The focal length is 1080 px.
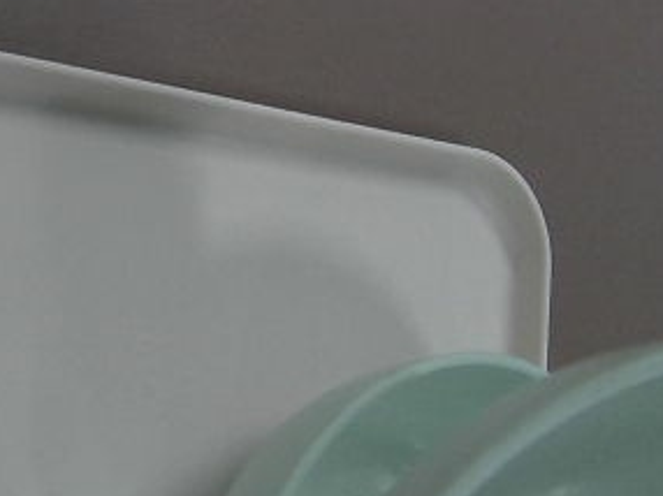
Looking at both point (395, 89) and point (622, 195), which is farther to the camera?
point (622, 195)

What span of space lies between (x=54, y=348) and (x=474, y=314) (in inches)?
5.61

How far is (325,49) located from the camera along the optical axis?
0.32 meters

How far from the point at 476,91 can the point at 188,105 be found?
0.372 feet

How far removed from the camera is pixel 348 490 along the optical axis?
30.0 centimetres

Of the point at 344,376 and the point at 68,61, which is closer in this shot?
the point at 68,61

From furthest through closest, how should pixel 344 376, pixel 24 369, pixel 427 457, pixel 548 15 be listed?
pixel 548 15
pixel 344 376
pixel 24 369
pixel 427 457

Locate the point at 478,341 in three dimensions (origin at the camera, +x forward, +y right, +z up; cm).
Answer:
(34.9, 4.6, -3.0)

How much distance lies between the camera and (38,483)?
0.26 meters

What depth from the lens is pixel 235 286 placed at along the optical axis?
0.967ft

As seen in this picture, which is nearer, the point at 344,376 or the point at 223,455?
the point at 223,455

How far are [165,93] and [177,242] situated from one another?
0.04 metres

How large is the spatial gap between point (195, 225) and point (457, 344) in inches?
3.96

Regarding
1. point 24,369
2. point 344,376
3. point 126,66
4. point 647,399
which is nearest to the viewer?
point 647,399

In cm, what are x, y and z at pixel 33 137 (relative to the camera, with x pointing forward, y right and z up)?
(26.0, -7.3, 2.7)

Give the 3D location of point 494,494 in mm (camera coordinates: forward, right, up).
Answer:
(206, 30, -46)

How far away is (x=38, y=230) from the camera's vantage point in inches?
10.24

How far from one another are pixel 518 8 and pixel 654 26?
72 millimetres

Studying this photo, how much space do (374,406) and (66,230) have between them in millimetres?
87

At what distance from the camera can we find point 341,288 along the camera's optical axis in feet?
1.04

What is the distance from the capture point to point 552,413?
17.1cm

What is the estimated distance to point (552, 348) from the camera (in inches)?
14.71

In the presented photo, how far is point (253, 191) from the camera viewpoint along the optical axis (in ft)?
0.98
